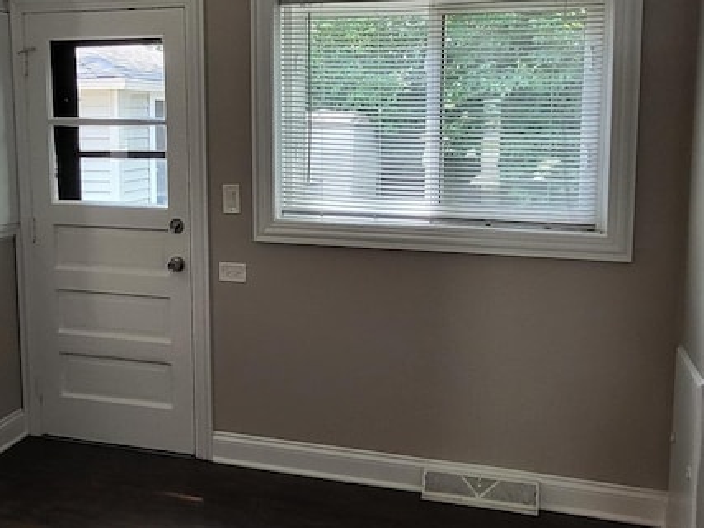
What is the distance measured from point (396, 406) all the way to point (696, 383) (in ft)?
4.02

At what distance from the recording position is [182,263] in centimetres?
354

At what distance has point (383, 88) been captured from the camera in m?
3.23

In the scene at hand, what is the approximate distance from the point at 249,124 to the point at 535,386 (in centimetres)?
162

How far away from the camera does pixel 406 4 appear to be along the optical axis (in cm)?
314

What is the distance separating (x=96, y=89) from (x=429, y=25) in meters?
1.56

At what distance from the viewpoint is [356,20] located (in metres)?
3.20

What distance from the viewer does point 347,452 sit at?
353 cm

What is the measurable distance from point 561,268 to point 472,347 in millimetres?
489

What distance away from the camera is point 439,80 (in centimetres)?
317

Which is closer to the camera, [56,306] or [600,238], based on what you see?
[600,238]

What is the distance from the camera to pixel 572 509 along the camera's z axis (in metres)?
3.33

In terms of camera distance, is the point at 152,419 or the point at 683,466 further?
the point at 152,419

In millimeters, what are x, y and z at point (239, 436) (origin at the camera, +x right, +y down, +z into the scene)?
(-524, 799, 3635)

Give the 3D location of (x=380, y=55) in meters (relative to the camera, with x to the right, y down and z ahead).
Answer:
(0.12, -0.87, 3.21)

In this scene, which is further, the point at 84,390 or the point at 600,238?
the point at 84,390

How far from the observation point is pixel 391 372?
3.43 meters

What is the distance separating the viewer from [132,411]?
3.74 metres

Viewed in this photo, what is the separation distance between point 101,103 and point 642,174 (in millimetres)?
2343

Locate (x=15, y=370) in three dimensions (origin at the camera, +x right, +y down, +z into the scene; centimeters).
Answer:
(-167, 53, 378)

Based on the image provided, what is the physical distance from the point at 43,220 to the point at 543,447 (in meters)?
2.49
